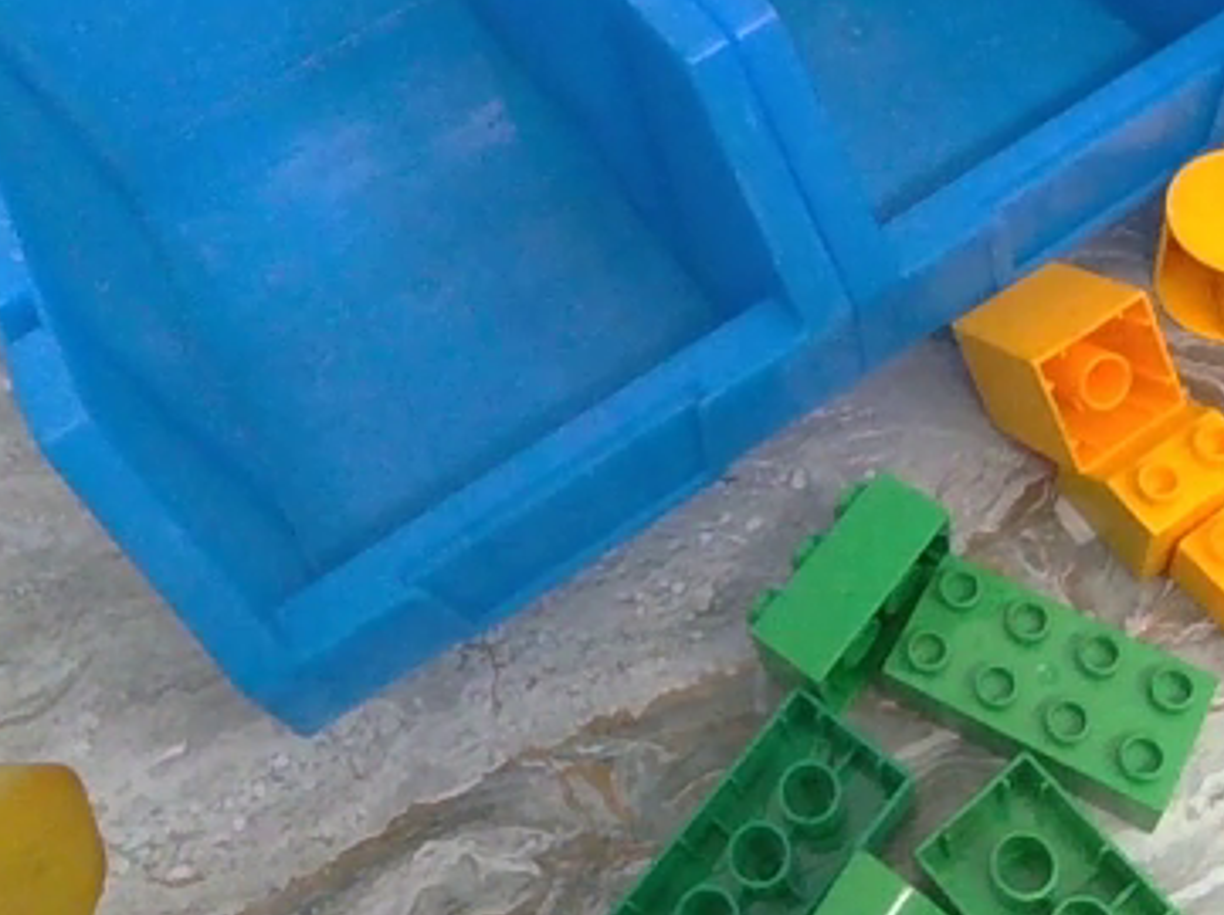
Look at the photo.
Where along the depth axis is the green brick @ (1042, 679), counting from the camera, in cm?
28 cm

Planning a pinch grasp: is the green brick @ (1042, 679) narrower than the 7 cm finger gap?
yep

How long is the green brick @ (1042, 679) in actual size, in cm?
6 cm

